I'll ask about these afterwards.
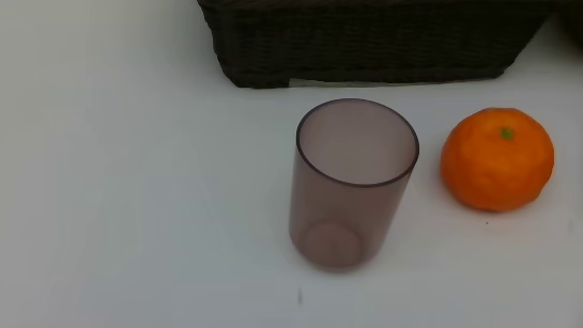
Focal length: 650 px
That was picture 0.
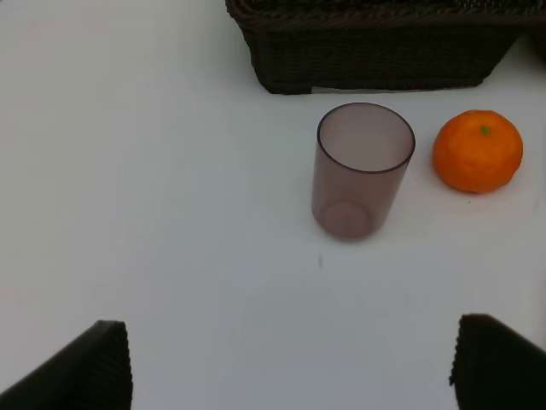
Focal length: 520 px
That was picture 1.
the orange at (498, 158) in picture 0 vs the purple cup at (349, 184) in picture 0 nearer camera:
the purple cup
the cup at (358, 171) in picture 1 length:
110 mm
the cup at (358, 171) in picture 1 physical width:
66 mm
